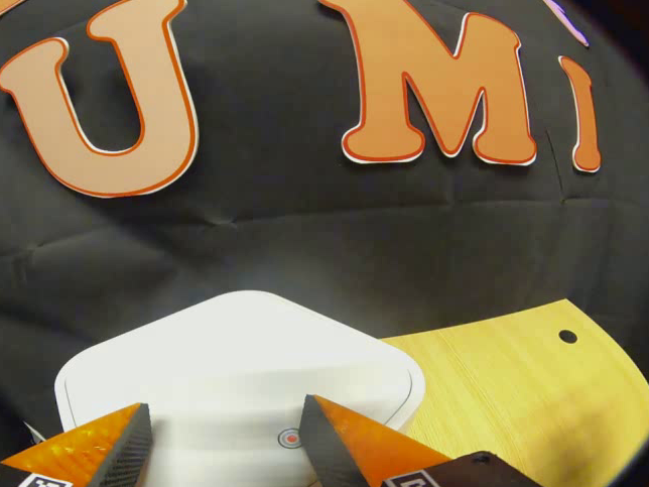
(1) How far does the camera sit from the spot at (x=24, y=268)?
Solution: ~35.2 centimeters.
(2) Looking at this photo, would you say the spot at (x=143, y=314) is nearer to the camera than the spot at (x=119, y=247)?
Solution: No.
(3) How far does the spot at (x=401, y=394) lie from the point of view of this shot?
Solution: ~19.3 centimeters.
(4) i need the depth for the spot at (x=7, y=352)
Solution: ~37.1 centimeters.
(5) farther from camera: the spot at (x=415, y=183) or the spot at (x=160, y=142)?
Solution: The spot at (x=415, y=183).
